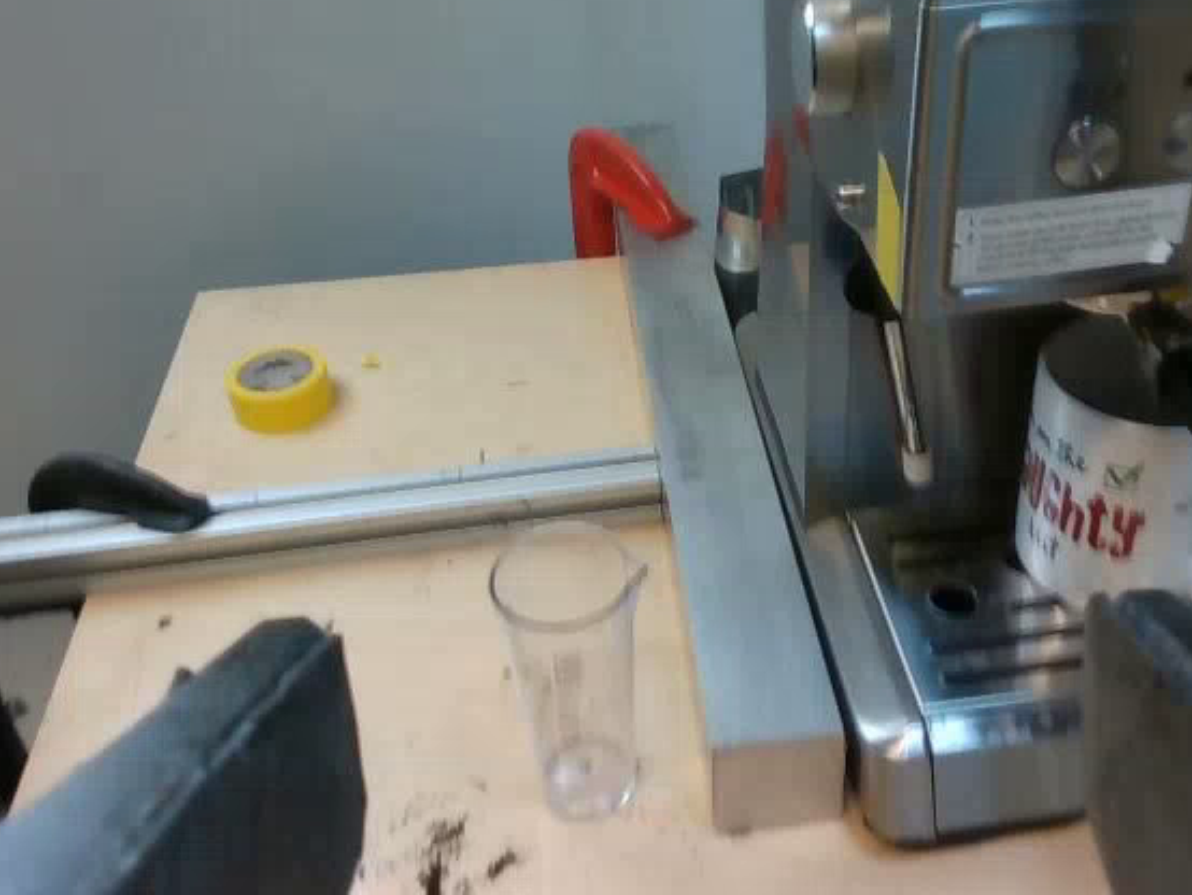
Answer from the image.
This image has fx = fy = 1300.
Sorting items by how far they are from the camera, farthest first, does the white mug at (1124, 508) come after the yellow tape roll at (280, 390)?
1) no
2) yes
2
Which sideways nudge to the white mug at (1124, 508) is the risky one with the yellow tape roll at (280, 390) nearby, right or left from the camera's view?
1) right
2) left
2
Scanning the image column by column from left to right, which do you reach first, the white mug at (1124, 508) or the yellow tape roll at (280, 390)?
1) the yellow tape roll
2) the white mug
1
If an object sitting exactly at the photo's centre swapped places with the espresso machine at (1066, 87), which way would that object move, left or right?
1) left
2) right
2
